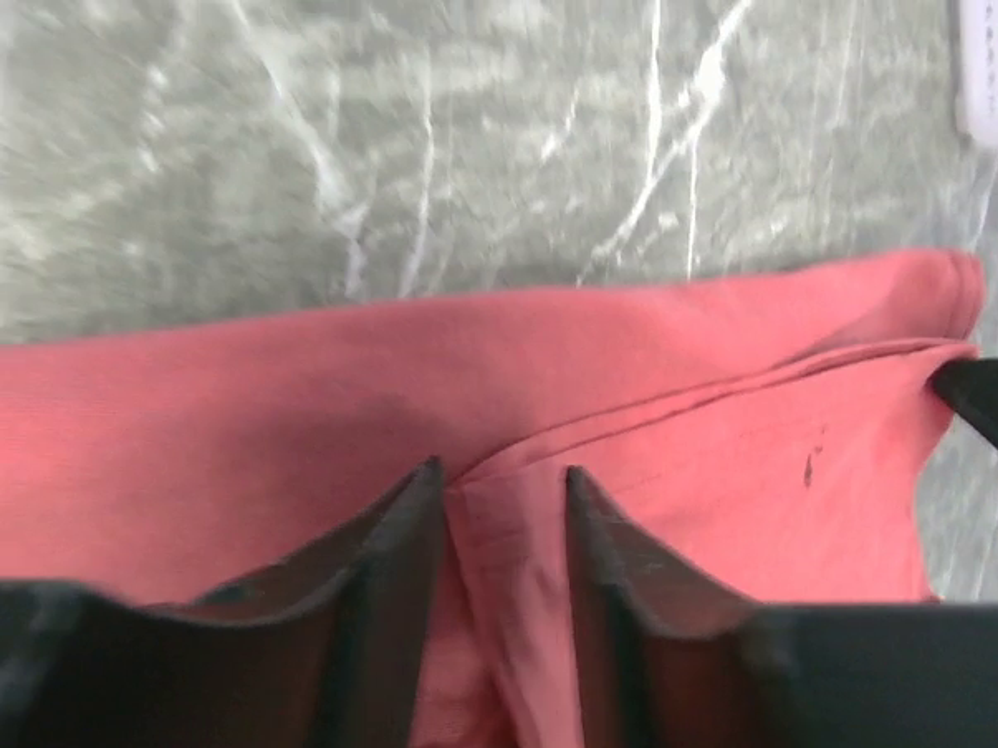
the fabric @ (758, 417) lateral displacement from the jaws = 8 centimeters right
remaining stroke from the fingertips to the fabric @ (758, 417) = 5 centimeters
